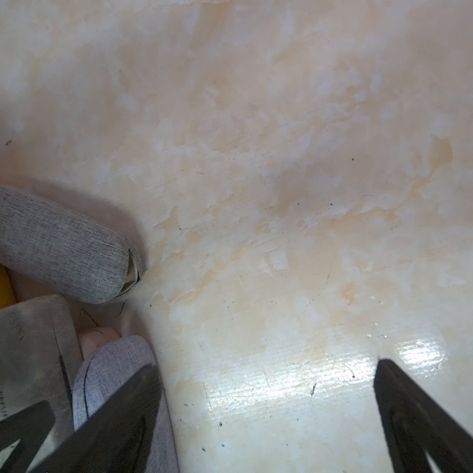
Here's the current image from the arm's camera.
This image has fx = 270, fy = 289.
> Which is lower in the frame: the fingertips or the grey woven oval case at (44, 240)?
the fingertips
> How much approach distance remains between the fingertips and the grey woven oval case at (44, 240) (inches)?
4.8
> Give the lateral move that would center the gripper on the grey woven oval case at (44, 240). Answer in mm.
left: 182
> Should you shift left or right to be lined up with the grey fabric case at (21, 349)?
left
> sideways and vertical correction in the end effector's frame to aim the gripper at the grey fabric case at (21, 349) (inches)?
left: 6.9, down: 2.5
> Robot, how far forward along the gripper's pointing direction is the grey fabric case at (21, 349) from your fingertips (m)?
0.067
